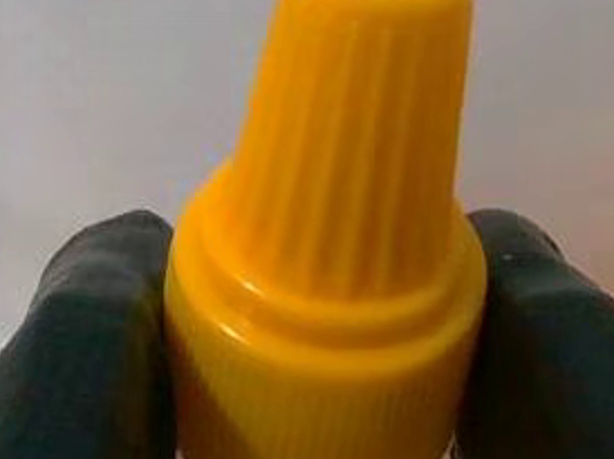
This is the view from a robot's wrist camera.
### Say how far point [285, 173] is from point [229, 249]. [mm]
It's about 10 mm.

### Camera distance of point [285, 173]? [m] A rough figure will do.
0.07 m, roughly.

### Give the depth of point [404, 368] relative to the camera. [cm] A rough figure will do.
Close to 7 cm.

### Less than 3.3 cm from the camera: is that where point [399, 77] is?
No.

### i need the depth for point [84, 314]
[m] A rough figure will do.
Point [84, 314] sits about 0.07 m away.

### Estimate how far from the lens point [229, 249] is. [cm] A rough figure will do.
Depth: 7 cm.

